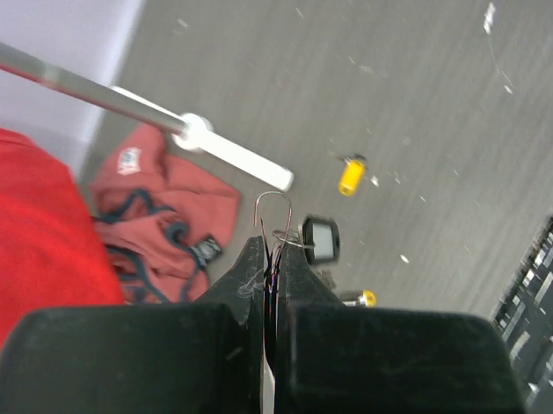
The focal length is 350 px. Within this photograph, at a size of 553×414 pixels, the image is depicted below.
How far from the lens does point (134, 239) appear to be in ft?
1.62

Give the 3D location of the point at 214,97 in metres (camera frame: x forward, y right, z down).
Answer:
(0.552, -0.100, -0.176)

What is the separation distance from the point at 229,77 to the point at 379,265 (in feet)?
1.19

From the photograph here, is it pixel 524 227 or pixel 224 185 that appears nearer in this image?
pixel 524 227

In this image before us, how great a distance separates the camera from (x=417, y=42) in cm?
44.1

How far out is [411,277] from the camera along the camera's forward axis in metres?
0.43

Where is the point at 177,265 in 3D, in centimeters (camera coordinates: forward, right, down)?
(50.7, -14.6, 8.5)

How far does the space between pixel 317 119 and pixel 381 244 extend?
7.63 inches

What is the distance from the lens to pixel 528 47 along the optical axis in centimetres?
39.6

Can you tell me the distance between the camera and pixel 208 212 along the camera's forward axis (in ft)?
1.71

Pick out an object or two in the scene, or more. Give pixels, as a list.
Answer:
- keyring [320,241]

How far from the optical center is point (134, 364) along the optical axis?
32mm

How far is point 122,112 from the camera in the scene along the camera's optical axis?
0.41 m

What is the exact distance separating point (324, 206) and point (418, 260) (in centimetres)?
13.9

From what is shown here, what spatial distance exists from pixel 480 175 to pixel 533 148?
0.198 ft

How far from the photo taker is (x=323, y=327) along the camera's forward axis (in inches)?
1.34

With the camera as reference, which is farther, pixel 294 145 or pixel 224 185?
pixel 224 185

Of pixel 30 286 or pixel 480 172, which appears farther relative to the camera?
pixel 480 172
